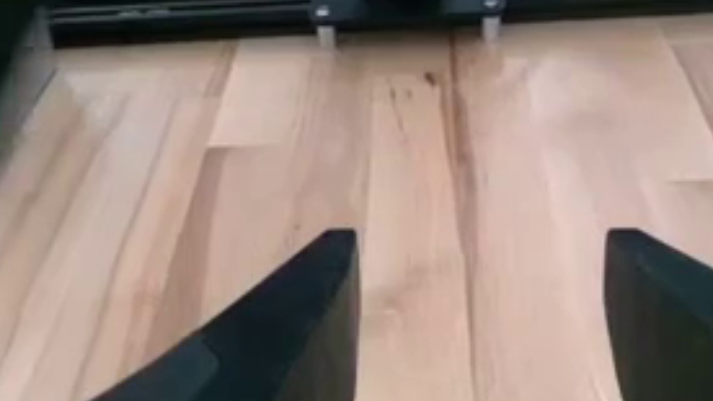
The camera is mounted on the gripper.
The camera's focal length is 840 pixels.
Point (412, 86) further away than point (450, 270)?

yes

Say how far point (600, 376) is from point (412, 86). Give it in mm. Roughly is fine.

roughly 224 mm

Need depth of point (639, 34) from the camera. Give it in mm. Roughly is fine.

roughly 517 mm

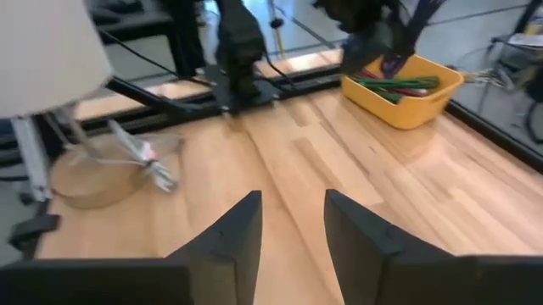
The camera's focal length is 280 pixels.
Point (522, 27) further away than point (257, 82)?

yes

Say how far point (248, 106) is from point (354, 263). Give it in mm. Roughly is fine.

roughly 498 mm

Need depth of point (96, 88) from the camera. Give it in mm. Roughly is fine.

roughly 324 mm

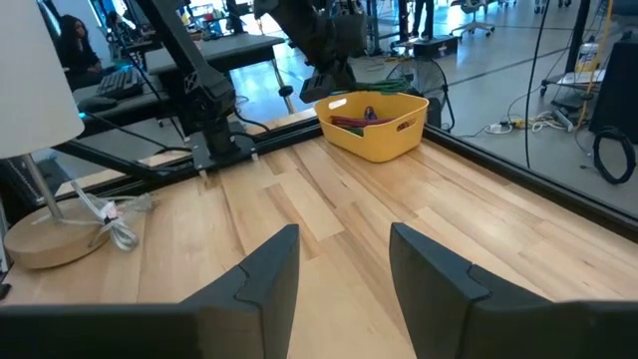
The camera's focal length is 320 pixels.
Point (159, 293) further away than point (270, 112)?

no

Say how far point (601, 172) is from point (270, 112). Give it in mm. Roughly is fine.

roughly 2464 mm

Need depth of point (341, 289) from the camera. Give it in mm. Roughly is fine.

roughly 356 mm

